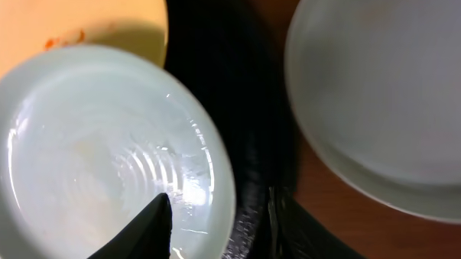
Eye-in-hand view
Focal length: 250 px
Query: Does the TCP fall short of the yellow plate at pixel <34, 18> after 90 mm along its heading?
Result: Yes.
Query: Find the gripper displacement, left-right and up-down in the camera view, that aligns it with the yellow plate at pixel <34, 18>. [mm]
Result: 153 mm left, 63 mm up.
